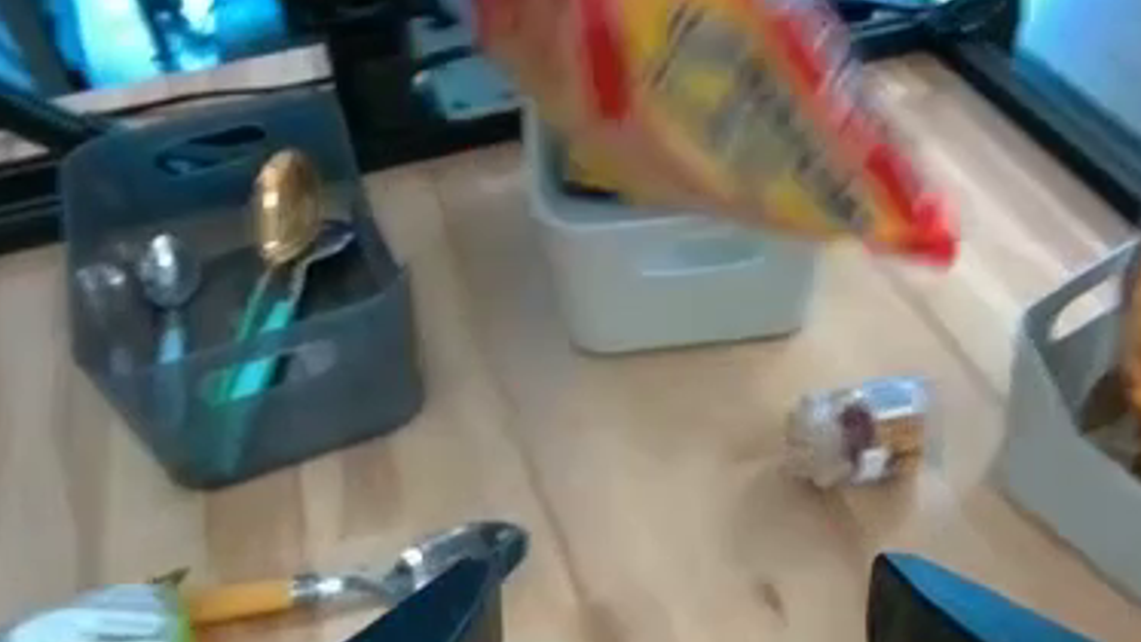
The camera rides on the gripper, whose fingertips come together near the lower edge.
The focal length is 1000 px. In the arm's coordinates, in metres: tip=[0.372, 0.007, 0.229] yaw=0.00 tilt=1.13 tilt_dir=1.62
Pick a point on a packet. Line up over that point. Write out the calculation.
Packet: pixel (656, 35)
Going straight down, the gripper lands: below the image
Error right in the image ≈ -0.001 m
Error up in the image ≈ 0.188 m
Image right, in the arm's axes = (cos(yaw), sin(yaw)) = (cos(0.00), sin(0.00)) = (1.000, 0.000)
Image up, in the arm's axes = (-sin(yaw), cos(yaw)) = (0.000, 1.000)
Move = error right × image right + error up × image up = -0.001 × (1.000, 0.000) + 0.188 × (0.000, 1.000) = (-0.001, 0.188) m
New position = tip + move = (0.372, 0.007) + (-0.001, 0.188) = (0.371, 0.195) m
Distance to move = √((-0.001)² + 0.188²) = 0.188 m
Lined up already (within 0.02 m)? 0.188 ≥ 0.02, so no
